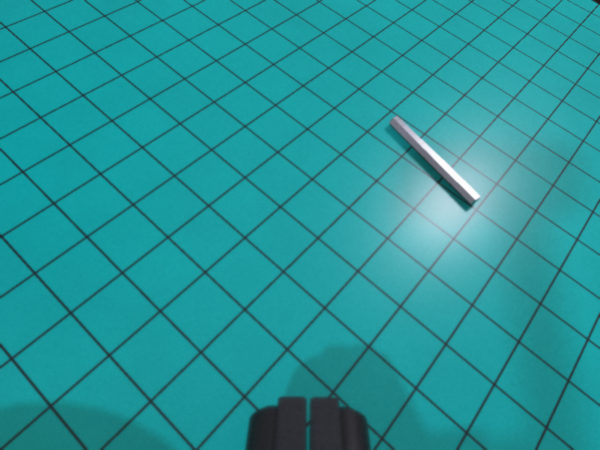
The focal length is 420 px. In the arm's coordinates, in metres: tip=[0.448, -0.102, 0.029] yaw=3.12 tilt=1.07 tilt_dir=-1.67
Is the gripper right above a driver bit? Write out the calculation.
Driver bit: pixel (434, 161)
Spot straight below the gripper: (299, 431)
Offset right in the image ~ 0.050 m
Offset up in the image ~ 0.093 m
Image right, in the arm's axes = (cos(yaw), sin(yaw)) = (cos(3.12), sin(3.12)) = (-1.000, 0.022)
Image up, in the arm's axes = (-sin(yaw), cos(yaw)) = (-0.022, -1.000)
Move = offset right * image right + offset up * image up = 0.050 * (-1.000, 0.022) + 0.093 * (-0.022, -1.000) = (-0.052, -0.092) m
New position = tip + move = (0.448, -0.102) + (-0.052, -0.092) = (0.396, -0.194) m
Distance to move = sqrt((-0.052)**2 + (-0.092)**2) = 0.106 m
Lined up (within 0.02 m)? 0.106 >= 0.02, so no
